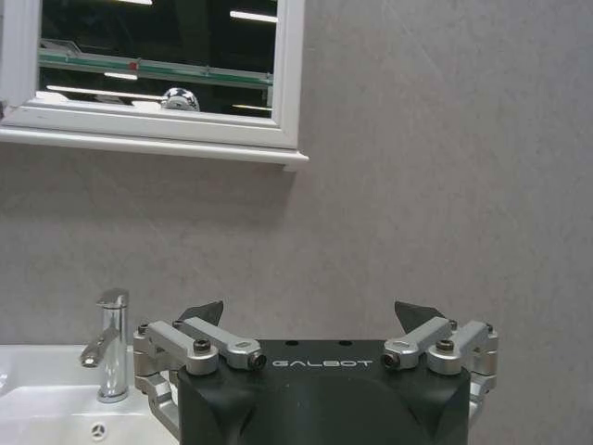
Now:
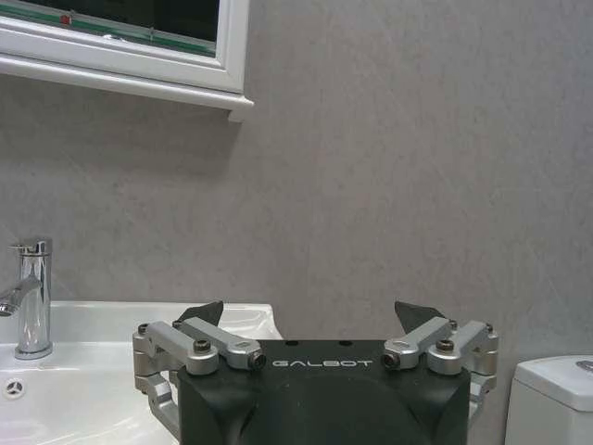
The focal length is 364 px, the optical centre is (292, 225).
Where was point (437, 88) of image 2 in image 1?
[495, 122]
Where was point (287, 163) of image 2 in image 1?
[342, 208]
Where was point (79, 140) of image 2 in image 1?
[150, 198]
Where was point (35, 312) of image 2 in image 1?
[114, 360]
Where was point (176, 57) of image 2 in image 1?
[235, 121]
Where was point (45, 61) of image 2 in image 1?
[124, 136]
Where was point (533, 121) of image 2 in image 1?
out of view
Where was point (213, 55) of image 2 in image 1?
[269, 115]
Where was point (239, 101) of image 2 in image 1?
[294, 157]
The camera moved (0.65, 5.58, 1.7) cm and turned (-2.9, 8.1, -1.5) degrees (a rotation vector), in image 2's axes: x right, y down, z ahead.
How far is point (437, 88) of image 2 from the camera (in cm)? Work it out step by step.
In image 1: (495, 122)
Lens distortion: small
Without the rotation = (495, 122) rotated by (2.9, -8.1, 1.5) degrees = (437, 114)
Parallax in y = 114 - 88 = 26 px
Pixels from centre = 114 - 225 = -111 px
Depth = (focal length * move down - pixels from centre * move ahead) / parallax = (364 * 5.58 - (-111) * 1.7) / 26 = (2031.12 - (-188.7)) / 26 = 2219.82 / 26 = 85.4 cm
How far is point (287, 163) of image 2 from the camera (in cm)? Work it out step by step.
In image 1: (342, 208)
Lens distortion: small
Without the rotation = (342, 208) rotated by (2.9, -8.1, 1.5) degrees = (291, 190)
Parallax in y = 190 - 163 = 27 px
Pixels from centre = 190 - 225 = -35 px
Depth = (focal length * move down - pixels from centre * move ahead) / parallax = (364 * 5.58 - (-35) * 1.7) / 27 = (2031.12 - (-59.5)) / 27 = 2090.62 / 27 = 77.4 cm
